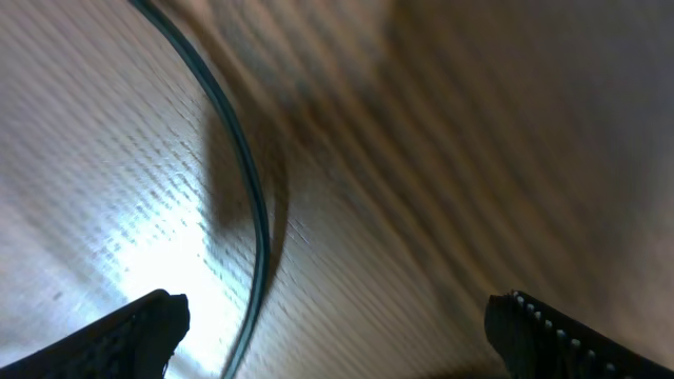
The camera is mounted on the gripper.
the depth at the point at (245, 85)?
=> 0.112 meters
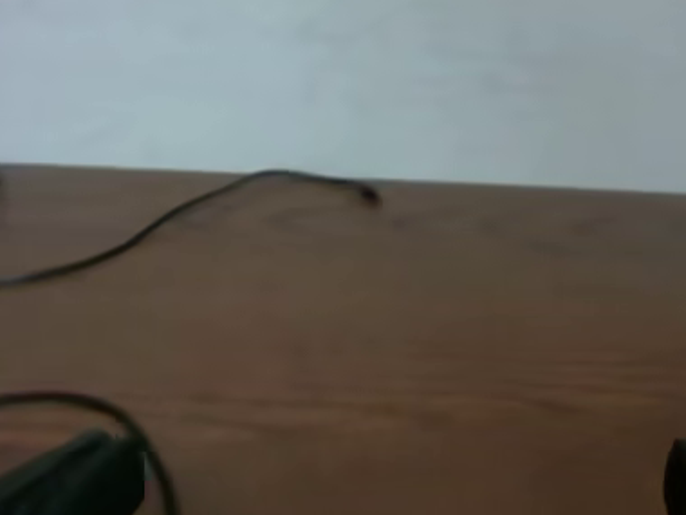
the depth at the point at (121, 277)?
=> 0.436 meters
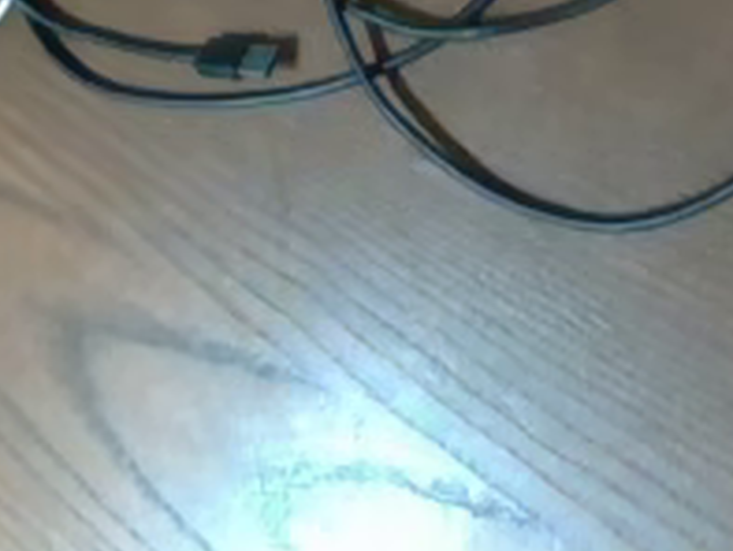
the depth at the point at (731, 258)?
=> 0.368 meters
